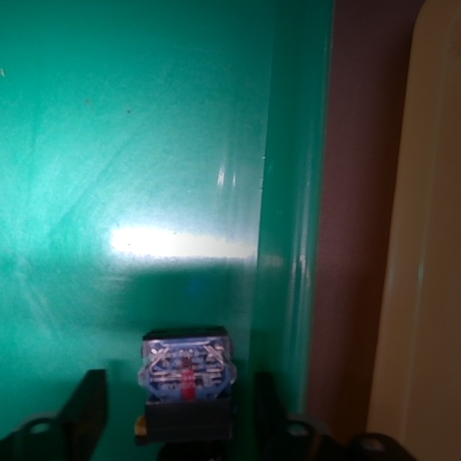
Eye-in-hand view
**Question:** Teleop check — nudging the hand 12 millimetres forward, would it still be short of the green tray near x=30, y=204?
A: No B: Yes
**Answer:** B

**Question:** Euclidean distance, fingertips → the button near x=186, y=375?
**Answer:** 18 millimetres

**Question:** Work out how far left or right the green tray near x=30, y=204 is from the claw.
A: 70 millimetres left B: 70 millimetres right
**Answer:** A

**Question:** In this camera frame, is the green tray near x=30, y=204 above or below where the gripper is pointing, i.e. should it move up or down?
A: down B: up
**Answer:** B

